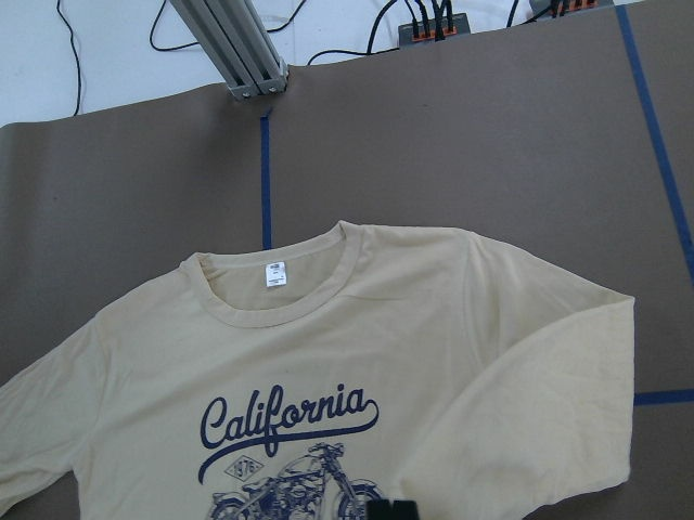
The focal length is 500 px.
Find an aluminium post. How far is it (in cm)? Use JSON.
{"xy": [233, 49], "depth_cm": 52.2}
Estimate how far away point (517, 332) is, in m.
0.46
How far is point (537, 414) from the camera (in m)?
0.40
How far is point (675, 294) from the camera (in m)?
0.44
